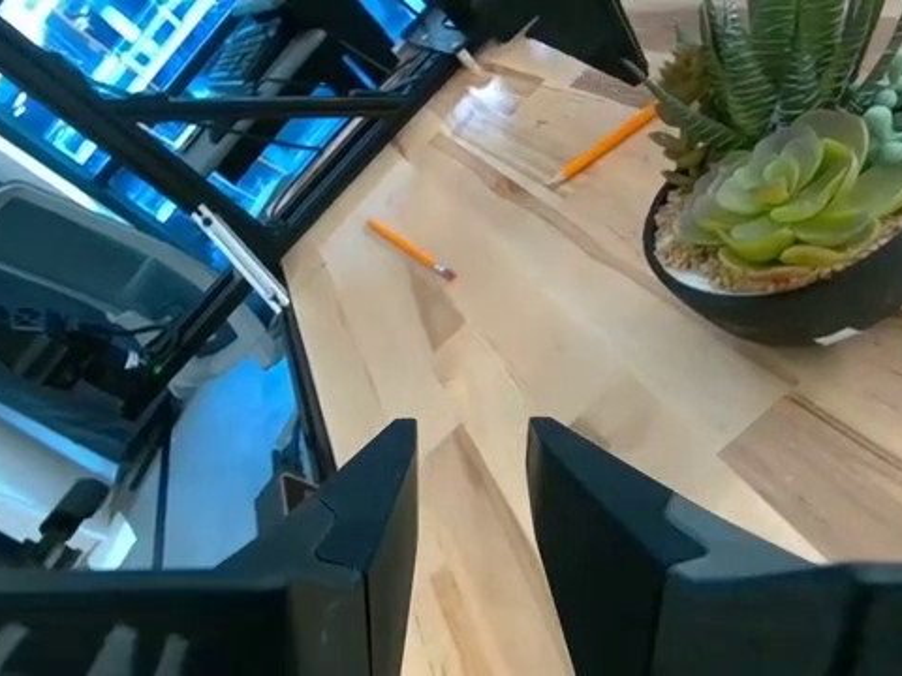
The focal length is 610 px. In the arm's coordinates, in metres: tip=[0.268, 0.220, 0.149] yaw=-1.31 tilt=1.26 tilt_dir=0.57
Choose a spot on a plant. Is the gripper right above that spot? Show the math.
Plant: at (788, 207)
Going straight down, the gripper lands at: (800, 657)
Gap right in the picture ≈ 0.066 m
Gap up in the picture ≈ 0.104 m
Picture right, in the arm's axes = (cos(yaw), sin(yaw)) = (cos(-1.31), sin(-1.31)) = (0.258, -0.966)
Picture up, in the arm's axes = (-sin(yaw), cos(yaw)) = (0.966, 0.258)
Move = gap right × picture right + gap up × picture up = 0.066 × (0.258, -0.966) + 0.104 × (0.966, 0.258) = (0.117, -0.037) m
Goal = tip + move = (0.268, 0.220) + (0.117, -0.037) = (0.385, 0.183) m
Length of the move = √(0.117² + (-0.037)²) = 0.123 m
Lined up (within 0.02 m)? 0.123 ≥ 0.02, so no
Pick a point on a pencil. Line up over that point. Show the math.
Pencil: at (579, 168)
Going straight down, the gripper lands at: (800, 657)
Gap right in the picture ≈ -0.014 m
Gap up in the picture ≈ 0.313 m
Picture right, in the arm's axes = (cos(yaw), sin(yaw)) = (cos(-1.31), sin(-1.31)) = (0.258, -0.966)
Picture up, in the arm's axes = (-sin(yaw), cos(yaw)) = (0.966, 0.258)
Move = gap right × picture right + gap up × picture up = -0.014 × (0.258, -0.966) + 0.313 × (0.966, 0.258) = (0.299, 0.094) m
Goal = tip + move = (0.268, 0.220) + (0.299, 0.094) = (0.567, 0.314) m
Length of the move = √(0.299² + 0.094²) = 0.313 m
Lined up already (within 0.02 m)? 0.313 ≥ 0.02, so no
